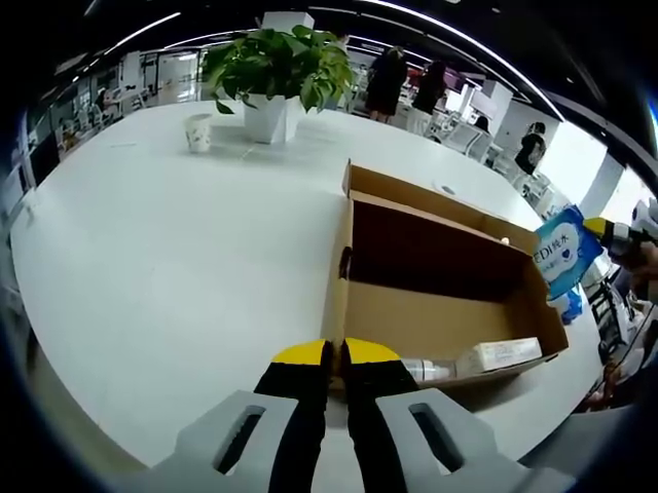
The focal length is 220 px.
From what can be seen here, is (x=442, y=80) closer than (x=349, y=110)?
Yes

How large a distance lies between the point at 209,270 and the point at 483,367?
0.289 meters

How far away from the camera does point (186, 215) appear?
26.4 cm

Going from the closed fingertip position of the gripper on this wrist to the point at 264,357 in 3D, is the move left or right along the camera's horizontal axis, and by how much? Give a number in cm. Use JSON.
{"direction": "left", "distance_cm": 6.2}

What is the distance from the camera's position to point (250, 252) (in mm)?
248

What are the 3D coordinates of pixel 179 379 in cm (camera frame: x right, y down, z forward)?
(-14.3, 12.4, 12.8)

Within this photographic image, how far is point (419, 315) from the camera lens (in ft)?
0.706

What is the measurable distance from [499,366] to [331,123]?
81.2 cm

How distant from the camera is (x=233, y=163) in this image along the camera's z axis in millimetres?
383

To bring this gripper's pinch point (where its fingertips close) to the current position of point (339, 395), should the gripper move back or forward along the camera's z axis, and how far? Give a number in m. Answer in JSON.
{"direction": "forward", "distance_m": 0.022}

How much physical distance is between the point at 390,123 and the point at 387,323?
3.180 m

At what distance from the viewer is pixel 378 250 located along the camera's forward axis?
0.222 meters

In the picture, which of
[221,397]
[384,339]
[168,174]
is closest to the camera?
[221,397]

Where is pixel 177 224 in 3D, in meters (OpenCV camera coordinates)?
(-0.227, -0.027, 0.248)

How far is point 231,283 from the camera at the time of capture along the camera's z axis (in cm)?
21.2

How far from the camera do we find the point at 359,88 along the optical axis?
2.445 metres

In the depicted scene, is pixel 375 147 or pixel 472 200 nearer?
pixel 472 200

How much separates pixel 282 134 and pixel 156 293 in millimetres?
443

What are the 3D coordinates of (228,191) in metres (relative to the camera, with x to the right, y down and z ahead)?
(-0.177, -0.086, 0.319)

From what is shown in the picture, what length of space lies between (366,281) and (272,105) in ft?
1.361

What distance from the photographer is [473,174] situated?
2.398 ft

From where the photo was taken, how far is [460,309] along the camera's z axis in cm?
22.9

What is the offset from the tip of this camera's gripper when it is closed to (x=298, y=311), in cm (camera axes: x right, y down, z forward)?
(-3.5, 1.9, 8.5)

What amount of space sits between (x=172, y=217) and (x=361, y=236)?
0.276m

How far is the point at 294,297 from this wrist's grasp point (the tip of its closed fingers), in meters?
0.104

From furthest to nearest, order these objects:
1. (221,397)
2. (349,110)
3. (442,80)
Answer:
(349,110) > (442,80) > (221,397)

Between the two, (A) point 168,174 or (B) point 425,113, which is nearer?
(A) point 168,174
